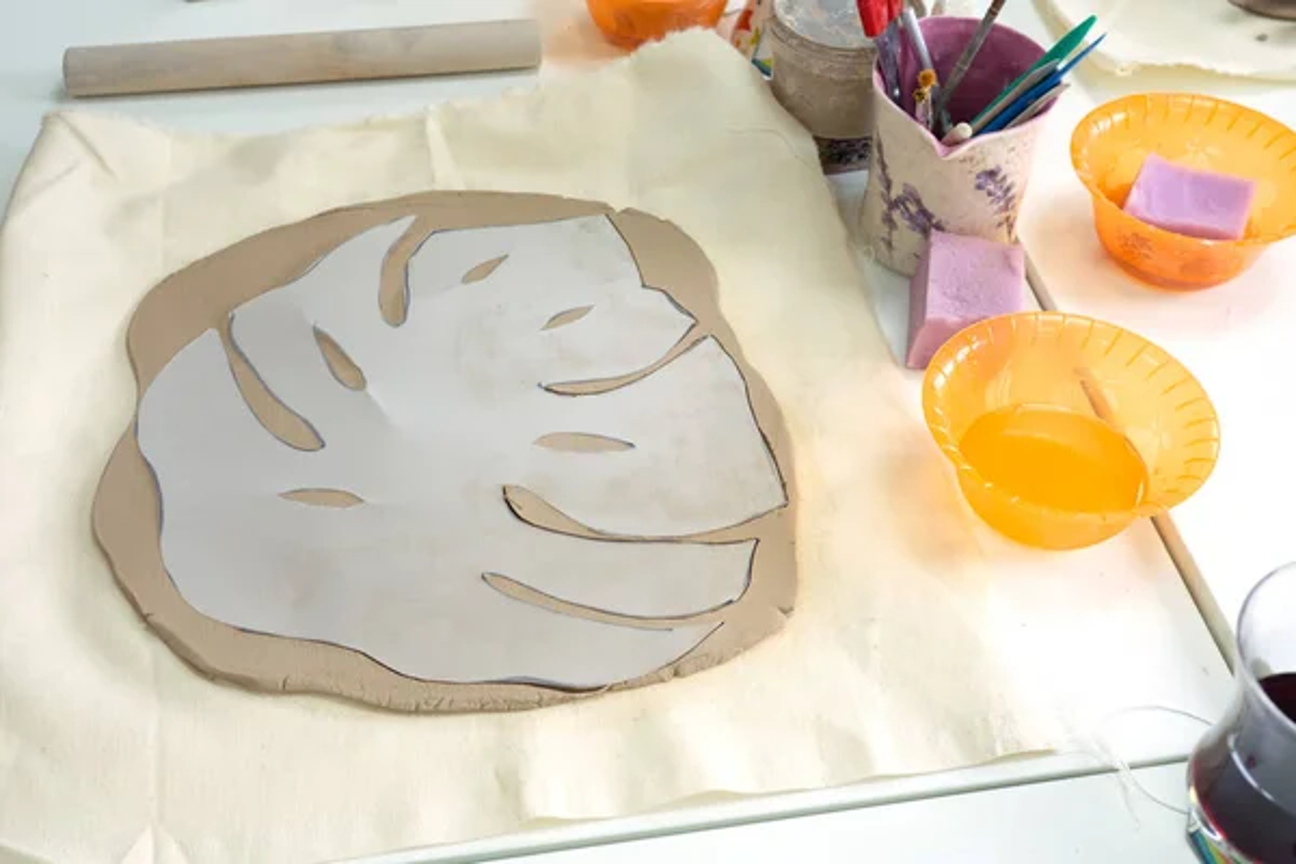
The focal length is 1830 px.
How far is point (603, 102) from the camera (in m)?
1.094
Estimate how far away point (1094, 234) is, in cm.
103.9
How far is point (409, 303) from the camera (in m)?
0.982
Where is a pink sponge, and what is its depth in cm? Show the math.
Pixel: (960, 290)
Endpoints: (906, 359), (1020, 247)
Span in pixels = √((1020 - 906)² + (359 - 247)²) = 160 px
True span ≈ 8.5 cm
Depth = focal length · true span / span in pixels = 1830 · 8.5 / 160 = 97.2 cm
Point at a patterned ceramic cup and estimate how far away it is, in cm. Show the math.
Pixel: (940, 169)
Endpoints: (901, 273), (996, 24)
Span in pixels = √((996 - 901)² + (273 - 24)²) = 267 px
True span ≈ 14.3 cm
Depth = focal length · true span / span in pixels = 1830 · 14.3 / 267 = 98.0 cm
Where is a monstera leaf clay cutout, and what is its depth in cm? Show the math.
Pixel: (452, 459)
Endpoints: (115, 452), (789, 465)
Span in pixels = √((789 - 115)² + (465 - 452)²) = 674 px
True span ≈ 33.6 cm
Depth = focal length · true span / span in pixels = 1830 · 33.6 / 674 = 91.2 cm
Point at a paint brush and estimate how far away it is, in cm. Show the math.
Pixel: (1042, 61)
Endpoints: (973, 122), (1096, 18)
Span in pixels = √((1096 - 973)² + (122 - 18)²) = 161 px
True span ≈ 8.2 cm
Depth = focal length · true span / span in pixels = 1830 · 8.2 / 161 = 93.2 cm
